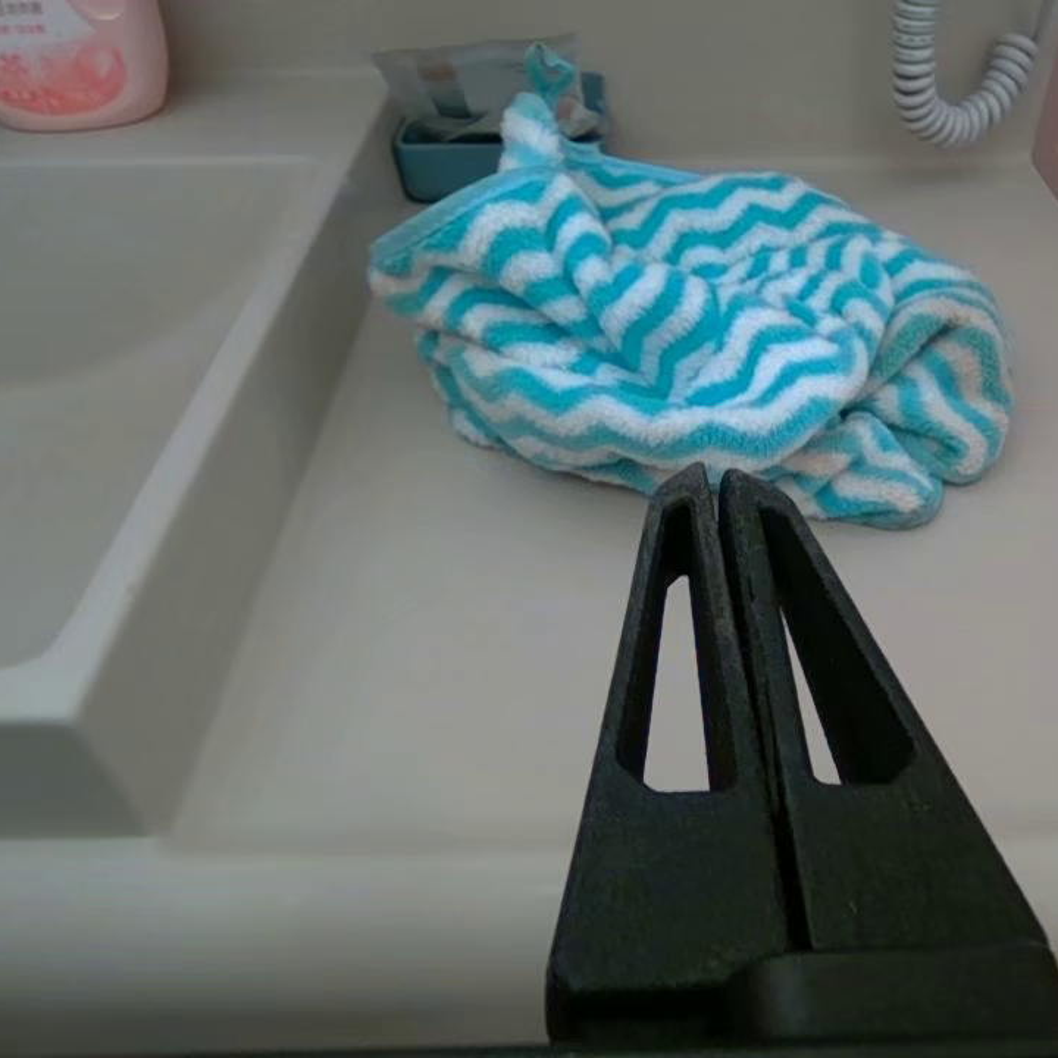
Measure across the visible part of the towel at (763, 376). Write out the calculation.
Actual span ≈ 21.6 cm
Endpoints: (431, 205), (967, 482)
Apparent span = √((967 - 431)² + (482 - 205)²) = 603 px
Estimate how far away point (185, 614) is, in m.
0.297
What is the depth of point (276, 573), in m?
0.348
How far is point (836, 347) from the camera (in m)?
0.315
